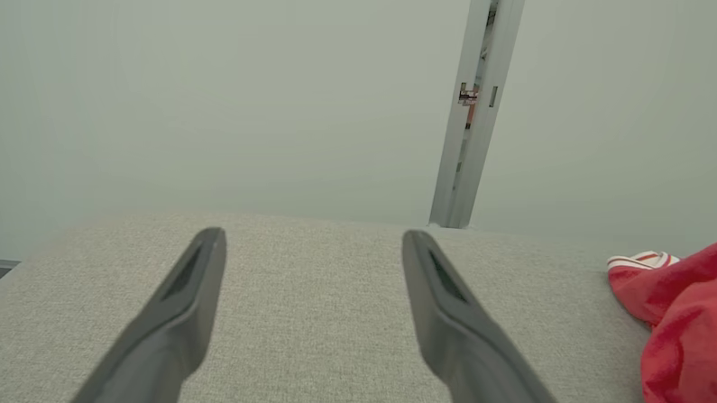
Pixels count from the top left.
- estimated depth of point (554, 47) (centimeters): 76.3
- larger camera distance point (40, 351) or point (342, 104): point (342, 104)
- 3D distance between point (494, 283) and point (505, 361) (centimeters): 36.8
- spatial distance point (650, 289) to point (554, 47) (centimeters): 50.7
- point (505, 361) camera distance (centimeters): 7.3
- point (650, 289) distance from viewpoint (centimeters): 37.7
- point (555, 37) z distance from camera (centimeters): 75.6
- straight-line distance point (40, 351) to point (555, 37) (centimeters): 80.7
